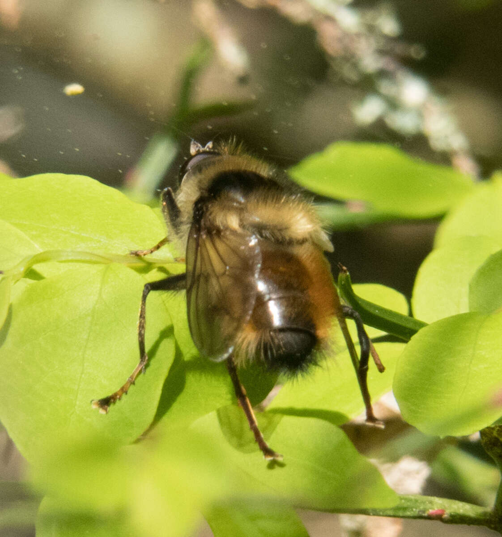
<question>Depth estimate for the bee mimic fly at x=249, y=270, please.</question>
<answer>Looks like 5.0 centimetres.</answer>
<question>Measure the green leaf at x=304, y=465 to the bee mimic fly at x=249, y=270, straight line.</question>
<answer>Looks like 1.2 centimetres.</answer>
